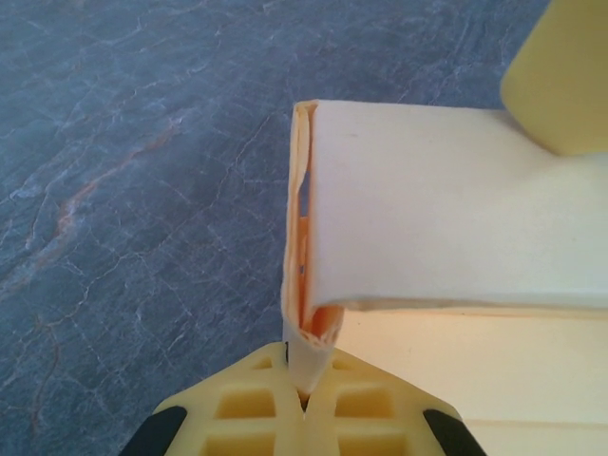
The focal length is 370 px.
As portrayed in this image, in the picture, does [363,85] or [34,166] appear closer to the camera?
[34,166]

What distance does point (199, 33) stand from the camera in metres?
0.26

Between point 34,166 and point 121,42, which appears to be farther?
point 121,42

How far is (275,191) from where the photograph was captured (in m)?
0.19

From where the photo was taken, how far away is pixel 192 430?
56 mm

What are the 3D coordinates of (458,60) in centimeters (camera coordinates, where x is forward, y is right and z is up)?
(26.5, 11.4, 12.1)

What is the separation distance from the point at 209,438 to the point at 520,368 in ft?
0.44

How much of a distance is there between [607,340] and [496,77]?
185 mm

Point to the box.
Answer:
[446, 199]

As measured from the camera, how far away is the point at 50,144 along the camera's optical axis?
19.8 centimetres

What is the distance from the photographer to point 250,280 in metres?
0.16

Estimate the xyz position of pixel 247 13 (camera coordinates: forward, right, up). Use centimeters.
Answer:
(28.1, -3.9, 16.3)

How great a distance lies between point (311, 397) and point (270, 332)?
8.7 cm

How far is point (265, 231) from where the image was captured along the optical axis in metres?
0.18

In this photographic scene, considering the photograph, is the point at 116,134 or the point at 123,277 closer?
the point at 123,277

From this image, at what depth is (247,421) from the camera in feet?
0.19

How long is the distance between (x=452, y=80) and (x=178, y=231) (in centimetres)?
20.6

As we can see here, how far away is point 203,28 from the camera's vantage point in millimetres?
267
